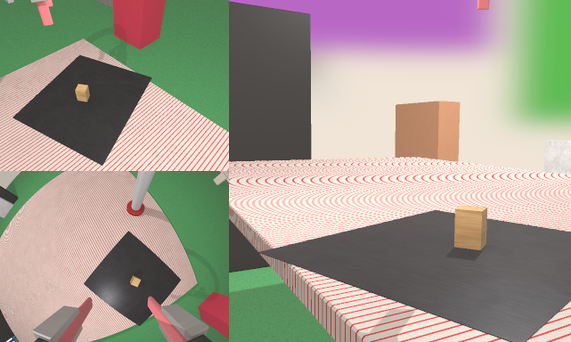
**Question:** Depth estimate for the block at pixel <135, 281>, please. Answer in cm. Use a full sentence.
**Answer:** Along the camera's viewing axis, the block at pixel <135, 281> is 40.7 cm out.

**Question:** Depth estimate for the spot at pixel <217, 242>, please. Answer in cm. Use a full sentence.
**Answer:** Along the camera's viewing axis, the spot at pixel <217, 242> is 105.5 cm out.

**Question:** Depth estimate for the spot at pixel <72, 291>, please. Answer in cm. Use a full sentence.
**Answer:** Along the camera's viewing axis, the spot at pixel <72, 291> is 47.3 cm out.

